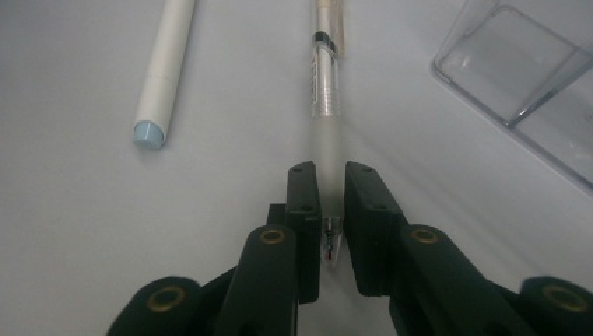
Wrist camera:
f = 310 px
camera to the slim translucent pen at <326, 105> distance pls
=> ~10.9 centimeters.
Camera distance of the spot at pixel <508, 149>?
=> ~12.3 centimeters.
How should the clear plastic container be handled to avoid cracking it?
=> Grip it gently, without squeezing hard.
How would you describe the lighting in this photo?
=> The lighting is dim and fairly flat, giving the scene a greyish look.
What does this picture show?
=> A dark gripper is positioned around a clear pen on a white surface, with a white pen with a light blue end to the left and part of a clear plastic container to the right.
